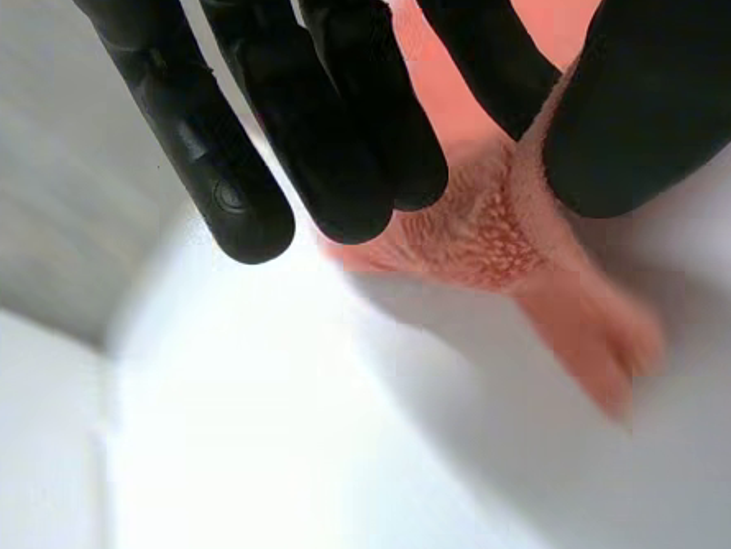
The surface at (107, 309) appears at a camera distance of 63.7 cm.
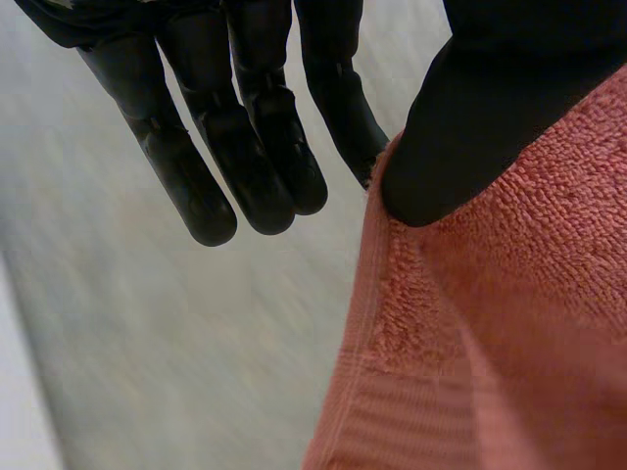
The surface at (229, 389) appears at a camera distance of 52.9 cm.
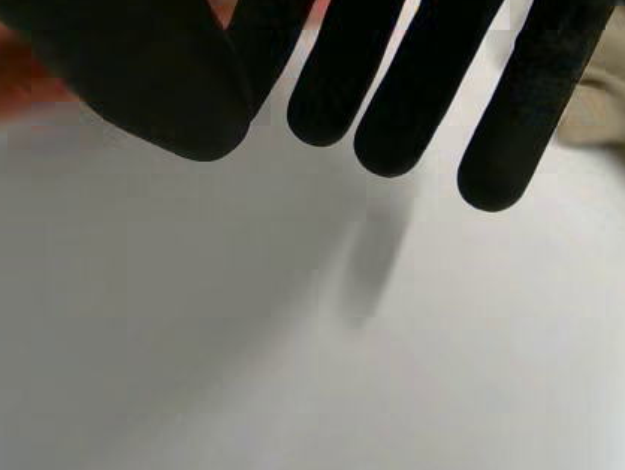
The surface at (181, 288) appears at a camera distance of 16.5 cm.
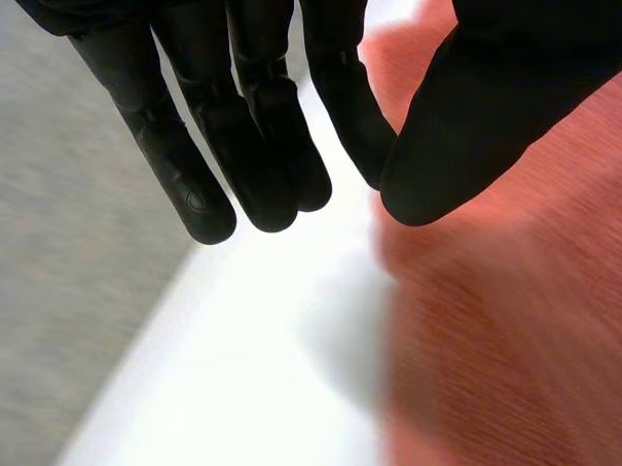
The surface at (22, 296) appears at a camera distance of 49.3 cm.
